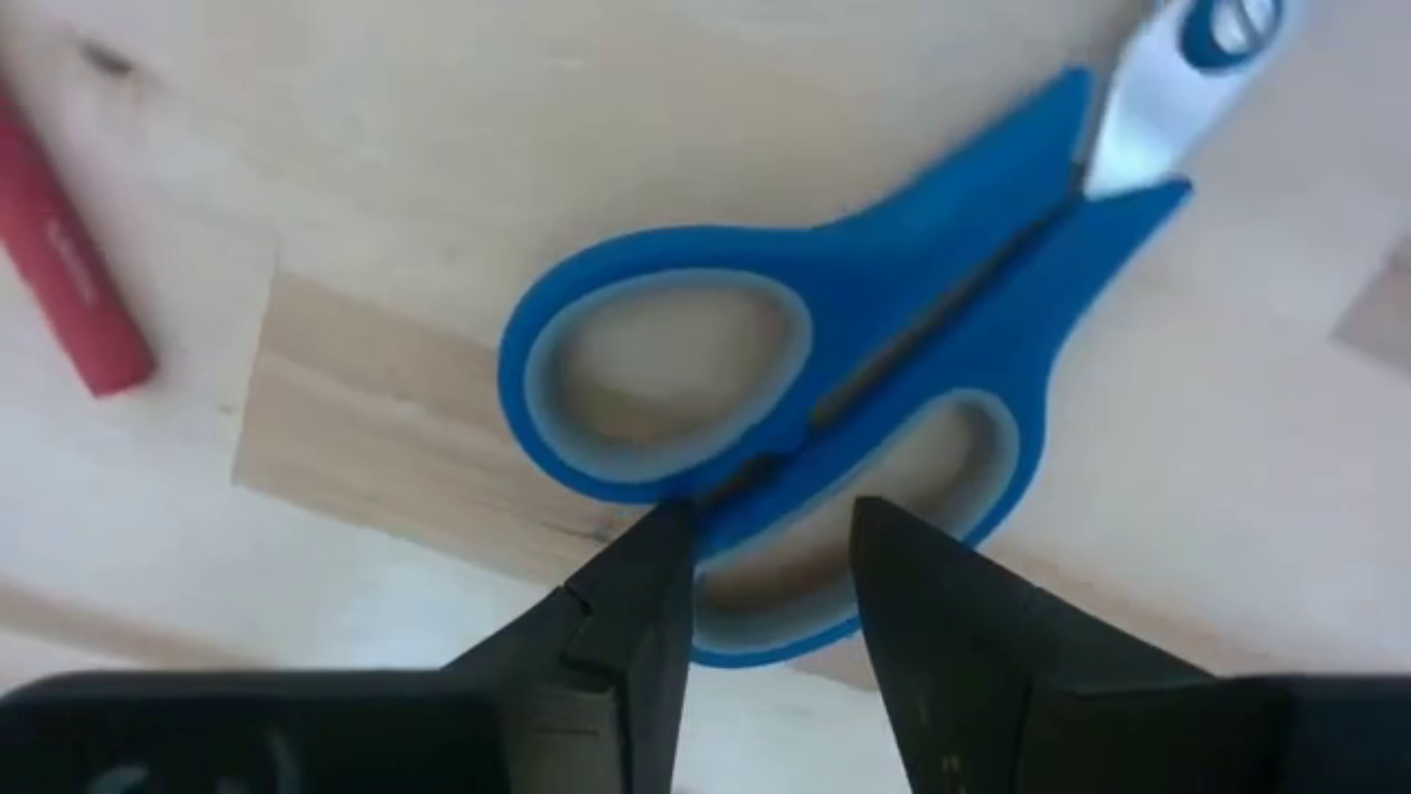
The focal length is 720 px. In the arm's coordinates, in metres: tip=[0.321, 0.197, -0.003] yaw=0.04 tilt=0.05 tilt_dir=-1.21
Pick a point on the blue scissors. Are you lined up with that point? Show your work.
Blue scissors: pixel (816, 420)
Going straight down, the gripper lands at: (775, 523)
Offset right in the picture: about 0.005 m
Offset up in the picture: about 0.017 m
Picture right, in the arm's axes = (cos(yaw), sin(yaw)) = (cos(0.04), sin(0.04)) = (0.999, 0.040)
Picture up, in the arm's axes = (-sin(yaw), cos(yaw)) = (-0.040, 0.999)
Move = offset right * picture right + offset up * picture up = 0.005 * (0.999, 0.040) + 0.017 * (-0.040, 0.999) = (0.004, 0.017) m
Goal = tip + move = (0.321, 0.197) + (0.004, 0.017) = (0.325, 0.214) m
Distance to move = sqrt(0.004^2 + 0.017^2) = 0.017 m
Lined up (within 0.02 m)? 0.017 < 0.02, so yes
